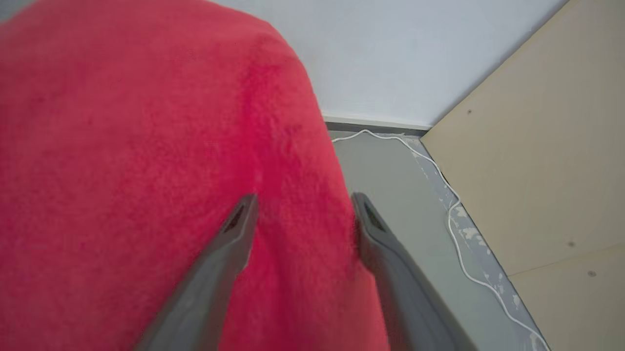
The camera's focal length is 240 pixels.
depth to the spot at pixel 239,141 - 13.6 centimetres
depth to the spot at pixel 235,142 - 13.6 centimetres
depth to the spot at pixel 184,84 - 14.1 centimetres
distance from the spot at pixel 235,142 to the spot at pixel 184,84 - 4.8 centimetres
